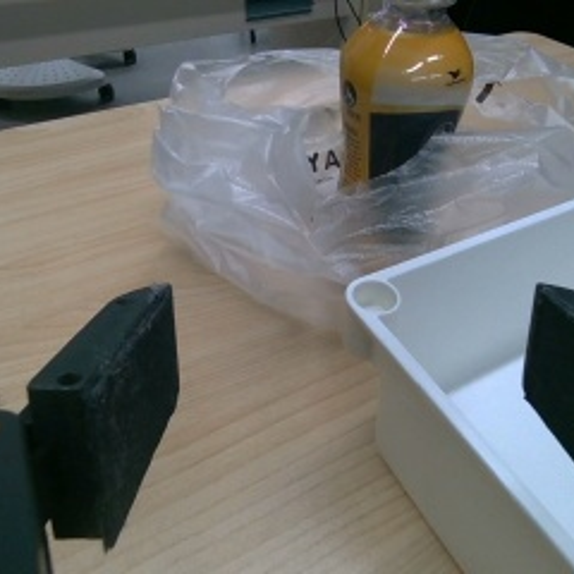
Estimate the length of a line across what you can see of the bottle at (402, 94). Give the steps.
Actual size: about 5.2 cm
Opposite edges: (343, 94), (467, 94)
Size in pixels = 467 - 343 = 124 px
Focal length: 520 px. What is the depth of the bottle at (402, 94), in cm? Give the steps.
Distance = focal length * actual size / size in pixels = 520 * 5.2 / 124 = 21.8 cm
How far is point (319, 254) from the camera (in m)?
0.193
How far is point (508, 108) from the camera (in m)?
0.370
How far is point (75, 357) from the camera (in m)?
0.073
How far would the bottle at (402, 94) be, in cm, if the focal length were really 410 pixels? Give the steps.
Distance = focal length * actual size / size in pixels = 410 * 5.2 / 124 = 17.2 cm
